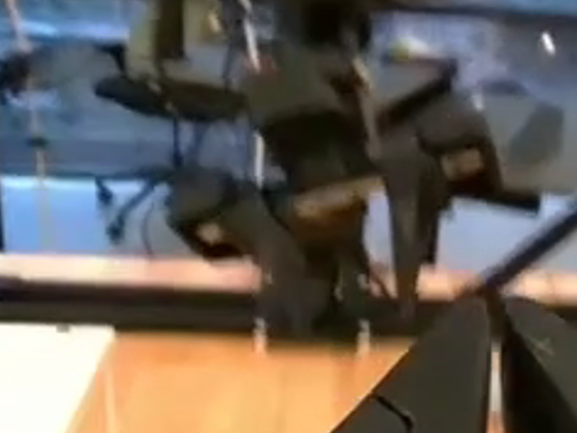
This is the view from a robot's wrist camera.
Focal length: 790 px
[request] Can you tell if the spot at pixel (11,64) is closer to the camera than the spot at pixel (6,13)? Yes or no?
[reply] yes
[request] How much farther off is the spot at pixel (507,150) than the spot at pixel (482,431)?
[reply] roughly 1.20 meters
[request] Is the spot at pixel (512,8) nearer to the point the photo was taken from than the spot at pixel (458,343)? Yes or no?
[reply] no
